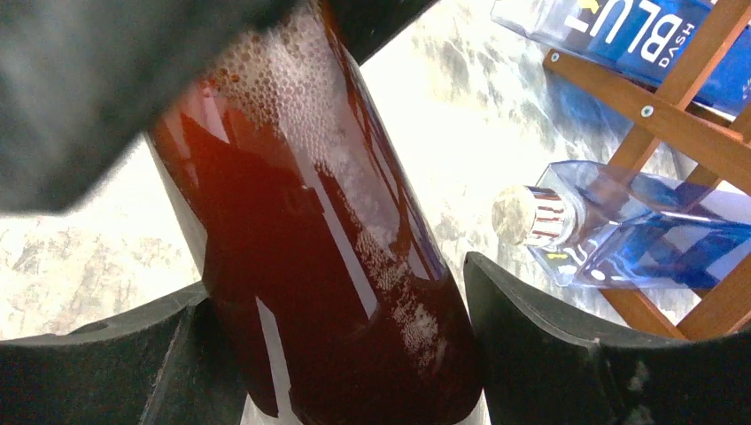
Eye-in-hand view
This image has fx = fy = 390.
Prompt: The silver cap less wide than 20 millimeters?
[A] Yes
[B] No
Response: [B]

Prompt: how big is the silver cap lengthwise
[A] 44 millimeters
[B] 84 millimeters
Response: [A]

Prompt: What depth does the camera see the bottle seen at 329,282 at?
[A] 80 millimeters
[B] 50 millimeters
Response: [A]

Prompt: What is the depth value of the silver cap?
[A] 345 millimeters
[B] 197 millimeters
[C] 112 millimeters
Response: [B]

